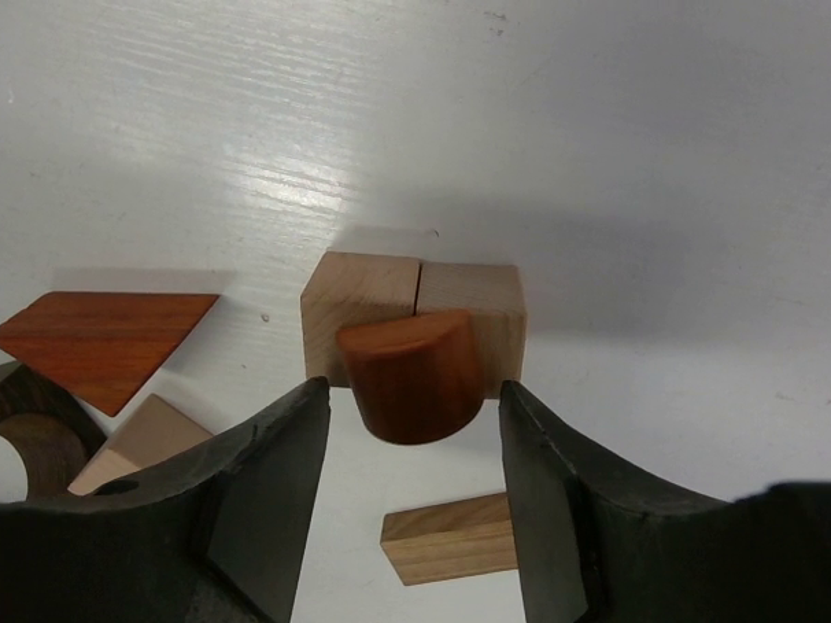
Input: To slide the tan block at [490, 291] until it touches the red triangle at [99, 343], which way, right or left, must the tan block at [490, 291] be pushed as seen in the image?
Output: Left
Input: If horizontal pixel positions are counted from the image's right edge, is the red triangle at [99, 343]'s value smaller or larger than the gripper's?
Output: Larger
